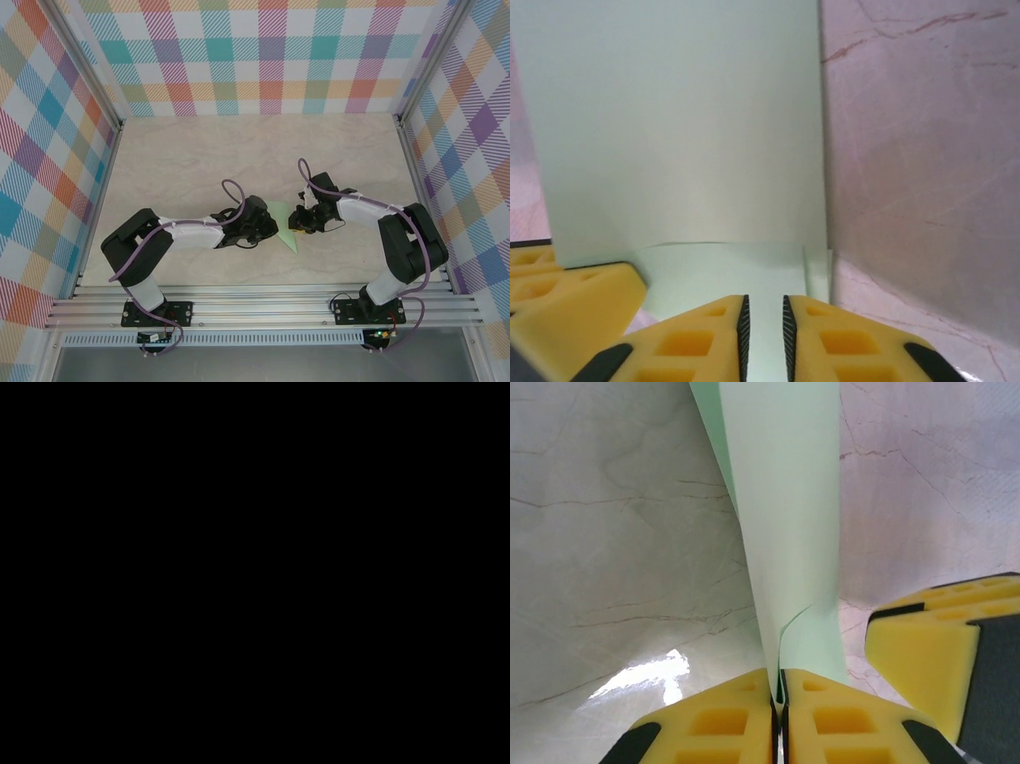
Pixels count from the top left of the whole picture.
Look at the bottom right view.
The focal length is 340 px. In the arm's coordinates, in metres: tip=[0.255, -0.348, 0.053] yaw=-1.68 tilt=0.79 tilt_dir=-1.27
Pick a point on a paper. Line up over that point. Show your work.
Paper: pixel (782, 477)
Where the gripper would land: (710, 646)
Offset right in the picture ≈ 0.032 m
Offset up in the picture ≈ 0.058 m
Picture right, in the arm's axes = (cos(yaw), sin(yaw)) = (cos(-1.68), sin(-1.68)) = (-0.109, -0.994)
Picture up, in the arm's axes = (-sin(yaw), cos(yaw)) = (0.994, -0.109)
Move = offset right × picture right + offset up × picture up = 0.032 × (-0.109, -0.994) + 0.058 × (0.994, -0.109) = (0.054, -0.038) m
Goal = tip + move = (0.255, -0.348) + (0.054, -0.038) = (0.309, -0.386) m
Distance to move = √(0.054² + (-0.038)²) = 0.066 m
Lined up already (within 0.02 m)? 0.066 ≥ 0.02, so no
